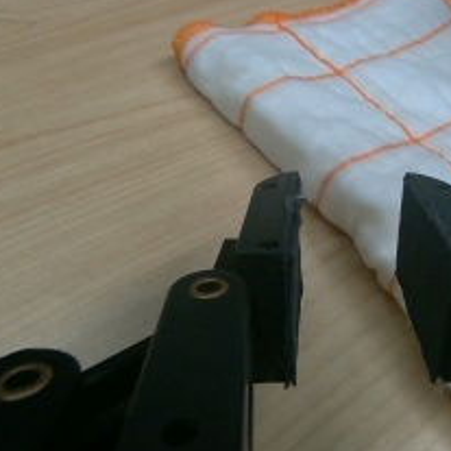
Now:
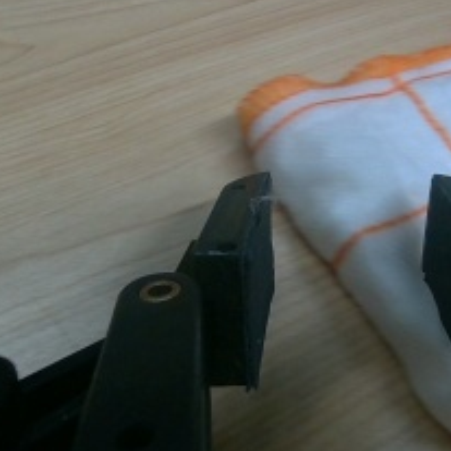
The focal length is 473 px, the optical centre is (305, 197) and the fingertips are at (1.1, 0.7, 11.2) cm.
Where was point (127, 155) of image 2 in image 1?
[103, 80]
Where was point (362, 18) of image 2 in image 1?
out of view
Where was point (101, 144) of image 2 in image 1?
[86, 74]
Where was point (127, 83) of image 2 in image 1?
[100, 40]
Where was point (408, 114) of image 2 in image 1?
[286, 42]
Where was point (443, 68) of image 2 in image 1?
[315, 20]
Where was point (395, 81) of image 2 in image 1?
[279, 25]
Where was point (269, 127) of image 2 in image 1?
[191, 49]
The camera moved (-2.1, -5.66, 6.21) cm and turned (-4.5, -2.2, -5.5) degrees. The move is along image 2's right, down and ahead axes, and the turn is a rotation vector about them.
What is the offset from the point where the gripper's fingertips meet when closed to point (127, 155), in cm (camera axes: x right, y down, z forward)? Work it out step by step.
In image 1: (103, 80)
Lens distortion: small
Corrected for the turn = (103, 80) rotated by (4.5, 2.2, 5.5) degrees = (133, 24)
Shift in y = 24 - 155 = -131 px
Pixels from centre = 24 - 197 = -173 px
Depth = (focal length * move down - pixels from centre * move ahead) / shift = (473 * (-5.66) - (-173) * 6.21) / (-131) = (-2677.18 - (-1074.33)) / (-131) = -1602.85 / (-131) = 12.2 cm
Right of the camera = (x - centre x) * depth / focal length = (127 - 305) * 12.2 / 473 = -4.6 cm
Down from the camera = (y - centre y) * depth / focal length = (155 - 197) * 12.2 / 473 = -1.1 cm
Offset = (right, down, depth) - fingertips = (-4.6, -1.1, 12.2) - (1.1, 0.7, 11.2) = (-5.7, -1.8, 1.0) cm
Between the fingers? no
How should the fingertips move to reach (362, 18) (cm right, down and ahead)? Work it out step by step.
In image 1: out of view, so can't triangulate
Depth by eye ~ 16.2 cm
Right of the camera = (x - centre x) * depth / focal length = (362 - 305) * 16.2 / 473 = 2.0 cm
Down from the camera = (y - centre y) * depth / focal length = (18 - 197) * 16.2 / 473 = -6.1 cm
Offset = (right, down, depth) - fingertips = (2.0, -6.1, 16.2) - (1.1, 0.7, 11.2) = (0.9, -6.8, 5.0) cm
Between the fingers? no
